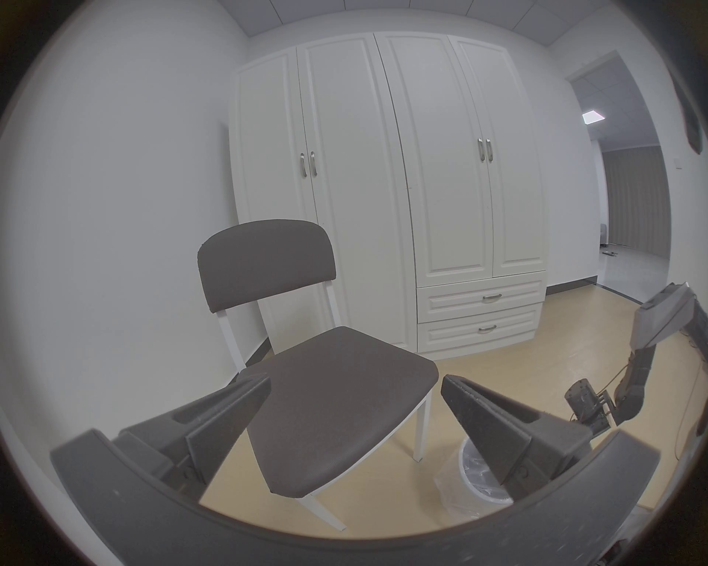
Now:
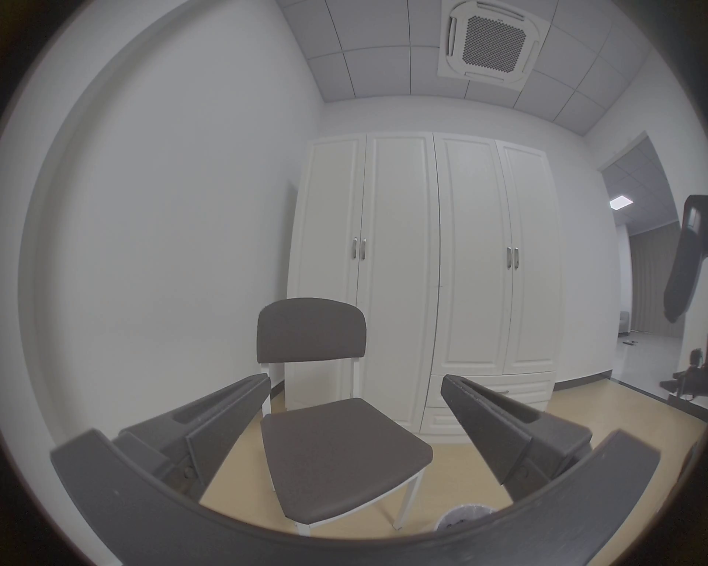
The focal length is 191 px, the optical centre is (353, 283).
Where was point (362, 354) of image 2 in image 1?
[333, 275]
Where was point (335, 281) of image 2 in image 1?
[290, 207]
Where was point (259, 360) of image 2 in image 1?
[212, 308]
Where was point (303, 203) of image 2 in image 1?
[237, 135]
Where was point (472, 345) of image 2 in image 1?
[456, 248]
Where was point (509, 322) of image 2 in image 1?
[491, 220]
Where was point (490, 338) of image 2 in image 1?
[474, 239]
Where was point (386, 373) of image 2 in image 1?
[369, 296]
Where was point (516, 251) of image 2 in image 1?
[488, 143]
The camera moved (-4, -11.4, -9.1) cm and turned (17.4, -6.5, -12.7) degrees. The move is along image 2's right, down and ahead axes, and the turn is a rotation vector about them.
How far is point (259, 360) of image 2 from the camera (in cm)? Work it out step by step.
In image 1: (212, 308)
Lens distortion: too large to triangulate
Depth ≈ 50.6 cm
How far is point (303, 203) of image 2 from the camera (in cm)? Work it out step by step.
In image 1: (237, 135)
Lens distortion: too large to triangulate
Depth ≈ 103.8 cm
